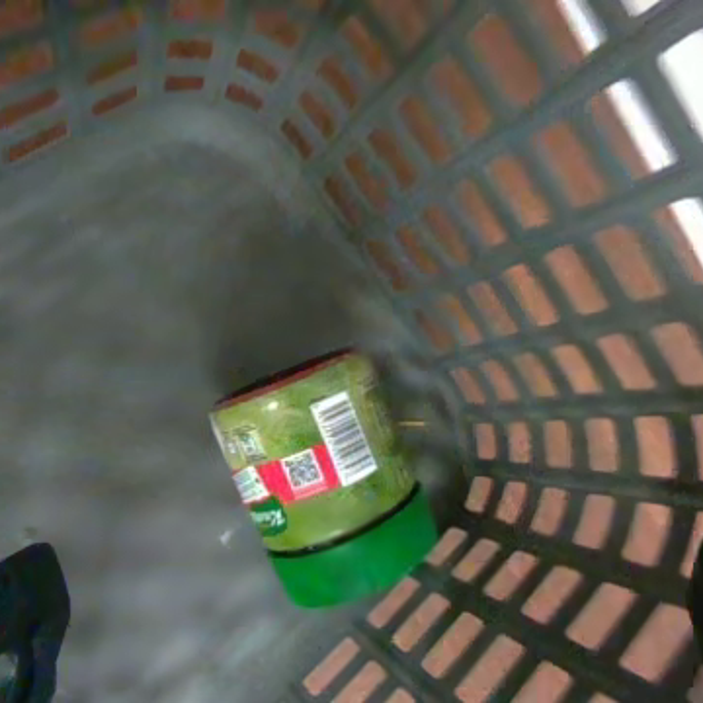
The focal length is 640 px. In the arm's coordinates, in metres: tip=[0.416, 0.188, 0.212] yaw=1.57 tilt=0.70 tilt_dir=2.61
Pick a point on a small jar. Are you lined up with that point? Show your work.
Small jar: at (313, 469)
Spot straight below the gripper: (202, 485)
Offset right in the picture ≈ 0.027 m
Offset up in the picture ≈ 0.010 m
Picture right, in the arm's axes = (cos(yaw), sin(yaw)) = (cos(1.57), sin(1.57)) = (0.001, 1.000)
Picture up, in the arm's axes = (-sin(yaw), cos(yaw)) = (-1.000, 0.001)
Move = offset right × picture right + offset up × picture up = 0.027 × (0.001, 1.000) + 0.010 × (-1.000, 0.001) = (-0.010, 0.027) m
New position = tip + move = (0.416, 0.188) + (-0.010, 0.027) = (0.406, 0.215) m
Length of the move = √((-0.010)² + 0.027²) = 0.029 m
Lined up (within 0.02 m)? 0.029 ≥ 0.02, so no
